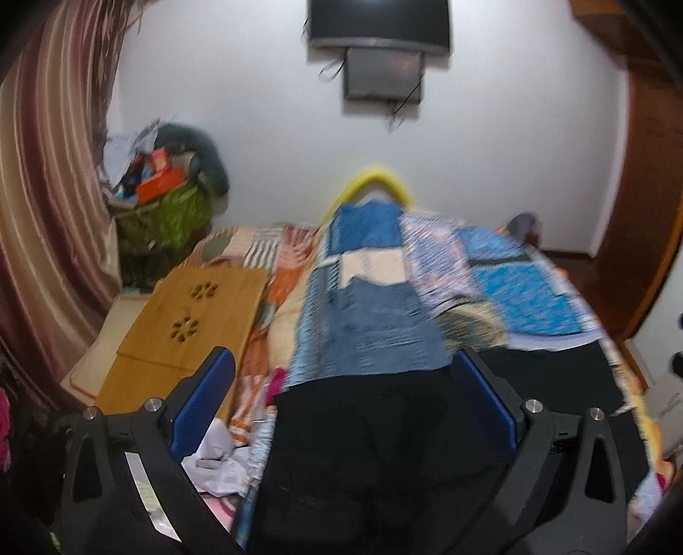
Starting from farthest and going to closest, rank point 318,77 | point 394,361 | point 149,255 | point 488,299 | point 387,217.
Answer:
1. point 149,255
2. point 318,77
3. point 387,217
4. point 488,299
5. point 394,361

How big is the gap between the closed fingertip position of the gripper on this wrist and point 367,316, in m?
0.37

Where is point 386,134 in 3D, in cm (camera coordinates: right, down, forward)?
(23.0, -74.5, 123.3)

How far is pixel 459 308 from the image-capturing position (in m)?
0.47

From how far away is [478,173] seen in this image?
132.6 cm

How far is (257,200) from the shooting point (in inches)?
56.82

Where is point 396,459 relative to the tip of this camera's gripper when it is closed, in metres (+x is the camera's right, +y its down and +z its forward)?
(0.061, 0.176, 0.111)

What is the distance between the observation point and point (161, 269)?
125.2cm

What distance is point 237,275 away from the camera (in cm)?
67.0

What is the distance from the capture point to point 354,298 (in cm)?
51.5

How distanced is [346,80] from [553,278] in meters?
1.20

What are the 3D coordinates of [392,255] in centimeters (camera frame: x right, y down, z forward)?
(12.0, -4.9, 63.1)

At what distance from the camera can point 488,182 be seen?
1.35 meters

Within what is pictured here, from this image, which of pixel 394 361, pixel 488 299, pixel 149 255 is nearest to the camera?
pixel 394 361

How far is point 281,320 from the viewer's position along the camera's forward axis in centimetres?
55.0

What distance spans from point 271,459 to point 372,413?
14.2 cm

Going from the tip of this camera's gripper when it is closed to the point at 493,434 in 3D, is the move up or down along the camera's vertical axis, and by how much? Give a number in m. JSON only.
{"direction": "down", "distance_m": 0.022}

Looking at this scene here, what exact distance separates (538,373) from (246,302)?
0.61m

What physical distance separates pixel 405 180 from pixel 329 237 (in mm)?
873

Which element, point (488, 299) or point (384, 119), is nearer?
point (488, 299)

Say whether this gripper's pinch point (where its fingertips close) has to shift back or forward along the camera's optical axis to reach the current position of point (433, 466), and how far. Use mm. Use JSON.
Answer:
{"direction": "forward", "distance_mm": 84}

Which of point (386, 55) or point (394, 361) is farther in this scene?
point (386, 55)

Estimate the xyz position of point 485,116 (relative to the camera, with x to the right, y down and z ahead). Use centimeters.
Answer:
(80.3, -89.5, 111.6)

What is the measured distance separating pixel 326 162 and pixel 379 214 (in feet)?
2.52

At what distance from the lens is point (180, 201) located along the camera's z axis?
1.09 meters

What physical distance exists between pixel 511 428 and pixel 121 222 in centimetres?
155.8

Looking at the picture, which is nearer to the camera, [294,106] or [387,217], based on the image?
[387,217]
